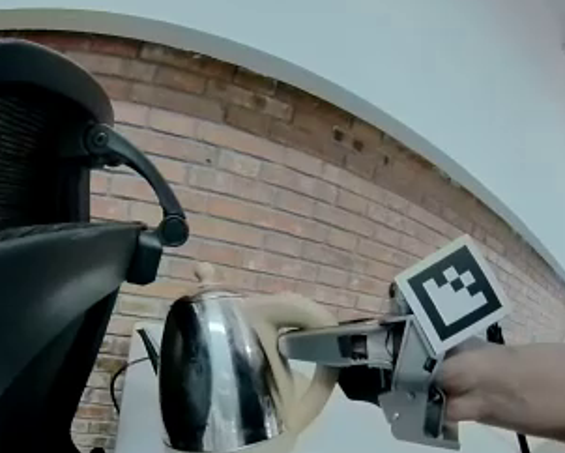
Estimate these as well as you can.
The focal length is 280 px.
Prompt: So which is further, the kettle at [212, 377] or the spot at [390, 94]?
Response: the spot at [390, 94]

Prompt: depth of the spot at [384, 175]
No need to be exact.
Response: about 38 inches

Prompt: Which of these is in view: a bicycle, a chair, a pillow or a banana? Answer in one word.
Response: Chair

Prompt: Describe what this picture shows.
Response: A hand holds a metal gripper with a black and white square marker by the handle of a shiny kettle, with a black chair on the left and a brick wall behind.

Prompt: Pick the farther one: the spot at [451, 225] or the spot at [188, 83].
Response: the spot at [451, 225]

Prompt: How far is the spot at [479, 227] from me, looking through this camera? No need to be exact.
Response: about 48 inches

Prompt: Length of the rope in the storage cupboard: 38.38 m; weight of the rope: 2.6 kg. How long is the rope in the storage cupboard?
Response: 38.38 m

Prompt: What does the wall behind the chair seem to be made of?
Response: The wall seems to be made of bricks.

